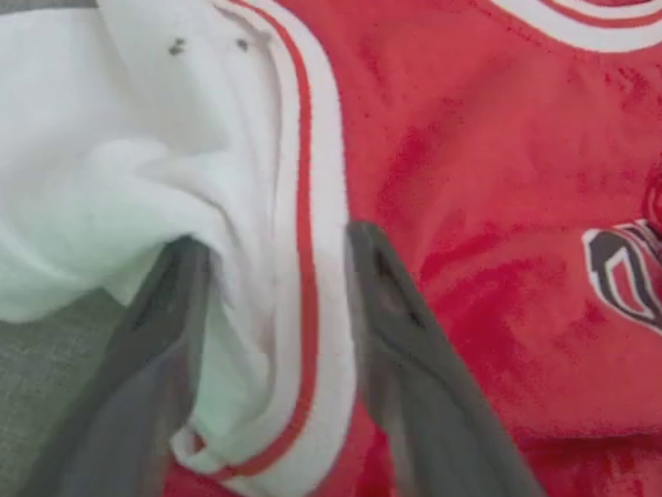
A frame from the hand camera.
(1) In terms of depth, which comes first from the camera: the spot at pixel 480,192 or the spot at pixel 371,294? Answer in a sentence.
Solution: The spot at pixel 371,294 is nearer.
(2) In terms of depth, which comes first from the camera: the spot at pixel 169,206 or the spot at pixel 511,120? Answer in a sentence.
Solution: The spot at pixel 169,206 is nearer.
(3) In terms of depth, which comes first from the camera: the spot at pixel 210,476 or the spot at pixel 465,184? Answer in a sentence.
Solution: The spot at pixel 210,476 is nearer.
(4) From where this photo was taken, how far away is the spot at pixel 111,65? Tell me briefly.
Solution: Estimated at 13.3 centimetres.
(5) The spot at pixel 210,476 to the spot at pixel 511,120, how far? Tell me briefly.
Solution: Looks like 11.3 centimetres.
